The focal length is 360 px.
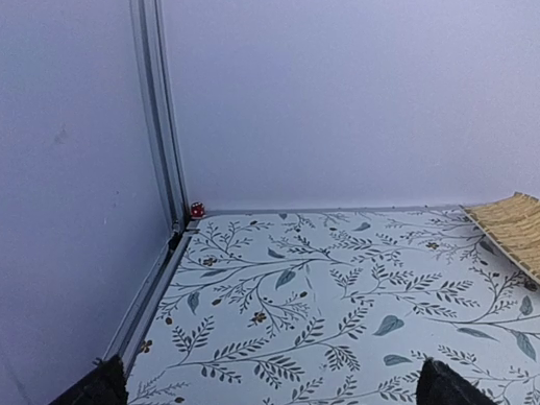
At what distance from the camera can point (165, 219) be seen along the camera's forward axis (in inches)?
19.29

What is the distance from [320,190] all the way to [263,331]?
259 millimetres

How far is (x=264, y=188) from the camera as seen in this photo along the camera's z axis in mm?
514

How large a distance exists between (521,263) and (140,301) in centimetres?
38.9

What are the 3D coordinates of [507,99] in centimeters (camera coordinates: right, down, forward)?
(33.9, -14.8, 41.7)

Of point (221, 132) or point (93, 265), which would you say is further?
point (221, 132)

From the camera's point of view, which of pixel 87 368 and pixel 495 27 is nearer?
pixel 87 368

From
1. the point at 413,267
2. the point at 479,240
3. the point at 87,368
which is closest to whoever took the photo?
the point at 87,368

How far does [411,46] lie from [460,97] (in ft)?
0.325

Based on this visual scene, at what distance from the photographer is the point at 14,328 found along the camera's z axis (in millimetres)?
202

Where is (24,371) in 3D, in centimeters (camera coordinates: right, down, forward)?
(-18.5, 12.6, 20.2)

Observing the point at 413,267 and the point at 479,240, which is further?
the point at 479,240

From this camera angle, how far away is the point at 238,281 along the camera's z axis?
0.362 metres

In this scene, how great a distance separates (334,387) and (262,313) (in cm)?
10.2

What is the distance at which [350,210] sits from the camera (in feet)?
1.664

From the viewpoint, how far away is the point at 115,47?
357mm

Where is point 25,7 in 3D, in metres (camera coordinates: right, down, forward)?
(-0.192, -0.153, 0.205)

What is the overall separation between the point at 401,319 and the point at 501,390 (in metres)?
0.112

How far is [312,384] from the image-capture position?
0.244m

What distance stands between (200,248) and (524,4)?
55.5cm

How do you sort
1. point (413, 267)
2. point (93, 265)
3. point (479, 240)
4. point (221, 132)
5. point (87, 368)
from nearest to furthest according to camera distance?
point (87, 368) → point (93, 265) → point (413, 267) → point (479, 240) → point (221, 132)

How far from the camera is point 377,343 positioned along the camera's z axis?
27.3 cm

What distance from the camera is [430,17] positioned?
0.386m
